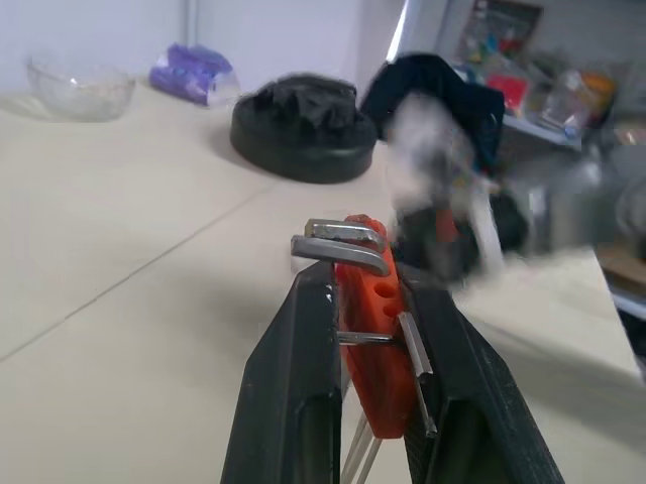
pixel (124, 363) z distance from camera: 23.1 cm.
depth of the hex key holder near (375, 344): 7.3 cm.
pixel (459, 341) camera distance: 6.7 cm.
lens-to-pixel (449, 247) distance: 23.1 cm.
